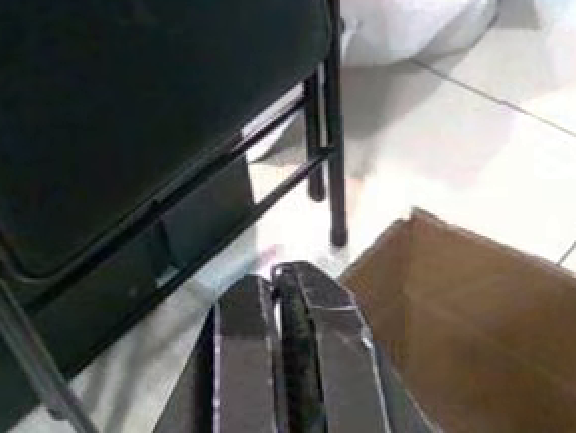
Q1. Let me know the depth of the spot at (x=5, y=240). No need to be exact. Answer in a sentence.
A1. Its depth is about 60 centimetres.

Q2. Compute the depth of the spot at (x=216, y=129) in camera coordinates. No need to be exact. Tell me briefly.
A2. Around 72 centimetres.

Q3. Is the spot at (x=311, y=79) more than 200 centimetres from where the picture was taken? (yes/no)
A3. No

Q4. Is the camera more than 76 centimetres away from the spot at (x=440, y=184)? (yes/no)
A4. Yes

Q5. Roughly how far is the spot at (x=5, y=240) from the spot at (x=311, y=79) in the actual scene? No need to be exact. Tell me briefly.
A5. About 38 centimetres apart.

